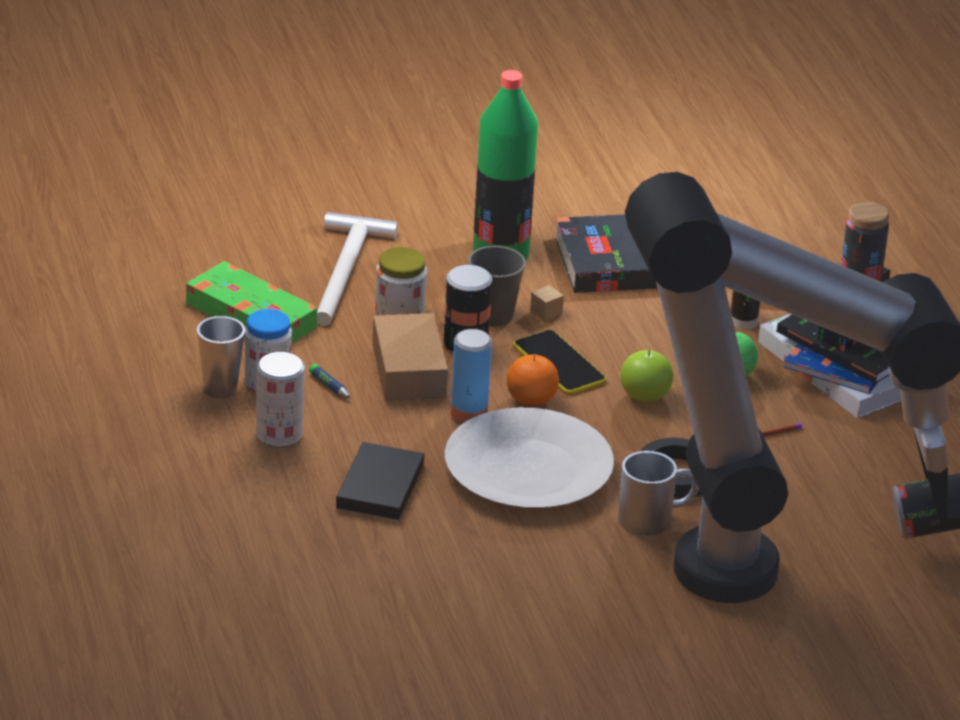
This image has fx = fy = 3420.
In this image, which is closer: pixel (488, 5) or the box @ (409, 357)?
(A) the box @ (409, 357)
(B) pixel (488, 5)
(A)
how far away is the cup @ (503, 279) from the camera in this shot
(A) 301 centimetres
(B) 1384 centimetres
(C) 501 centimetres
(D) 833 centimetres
(C)
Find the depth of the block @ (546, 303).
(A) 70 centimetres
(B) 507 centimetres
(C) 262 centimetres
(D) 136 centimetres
(B)
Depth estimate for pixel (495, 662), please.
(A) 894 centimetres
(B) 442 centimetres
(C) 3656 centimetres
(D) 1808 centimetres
(B)
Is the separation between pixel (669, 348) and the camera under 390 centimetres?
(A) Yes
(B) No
(B)
